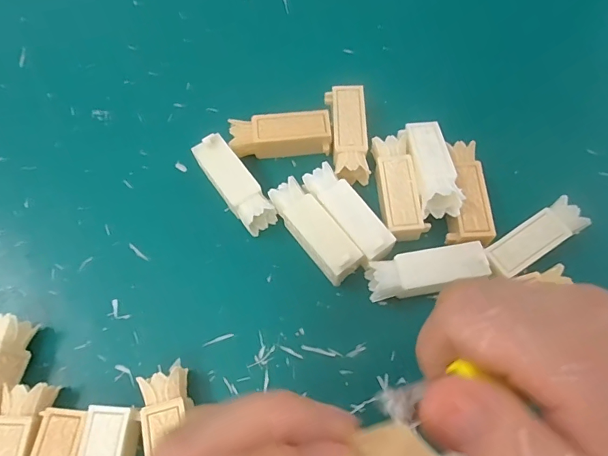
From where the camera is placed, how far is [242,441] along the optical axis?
0.099m

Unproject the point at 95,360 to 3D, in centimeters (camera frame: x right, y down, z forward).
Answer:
(-10.8, 6.9, 23.4)

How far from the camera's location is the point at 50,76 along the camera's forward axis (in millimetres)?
309

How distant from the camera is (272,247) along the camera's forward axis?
0.838 feet

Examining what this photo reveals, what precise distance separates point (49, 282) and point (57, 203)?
0.048 meters

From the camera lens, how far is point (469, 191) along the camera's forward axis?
0.245m

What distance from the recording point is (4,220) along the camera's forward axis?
0.874 feet

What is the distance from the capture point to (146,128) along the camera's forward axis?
290 millimetres

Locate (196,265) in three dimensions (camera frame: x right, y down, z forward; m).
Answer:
(-0.060, 0.021, 0.253)

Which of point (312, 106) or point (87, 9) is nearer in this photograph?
point (312, 106)

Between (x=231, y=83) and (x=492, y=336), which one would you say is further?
(x=231, y=83)

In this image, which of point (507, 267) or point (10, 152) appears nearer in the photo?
point (507, 267)

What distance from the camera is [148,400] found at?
0.682 feet

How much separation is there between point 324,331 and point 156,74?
0.686 ft

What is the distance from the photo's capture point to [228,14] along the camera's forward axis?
0.327 metres

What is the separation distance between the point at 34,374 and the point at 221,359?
9.3cm

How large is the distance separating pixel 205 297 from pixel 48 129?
0.518ft

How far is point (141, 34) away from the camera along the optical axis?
0.323 metres

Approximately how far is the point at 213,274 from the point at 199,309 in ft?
0.068

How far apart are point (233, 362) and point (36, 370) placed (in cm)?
9.9

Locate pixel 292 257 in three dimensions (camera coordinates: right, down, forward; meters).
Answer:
(-0.006, 0.017, 0.252)

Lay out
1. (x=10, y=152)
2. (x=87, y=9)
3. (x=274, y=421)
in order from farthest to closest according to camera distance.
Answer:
1. (x=87, y=9)
2. (x=10, y=152)
3. (x=274, y=421)

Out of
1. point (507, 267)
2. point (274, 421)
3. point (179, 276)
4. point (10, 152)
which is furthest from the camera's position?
point (10, 152)
